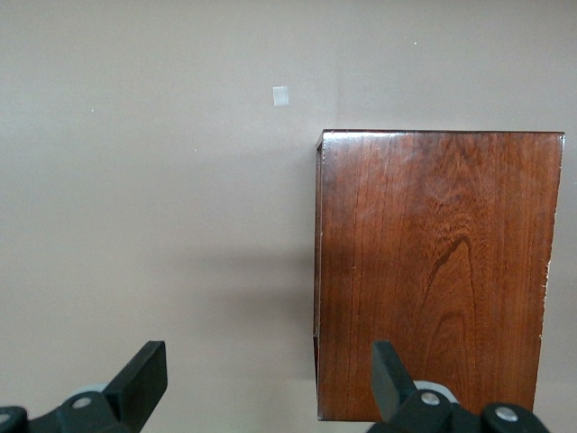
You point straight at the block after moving 16.8 cm right and 4.3 cm up.
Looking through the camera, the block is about 38.2 cm away.
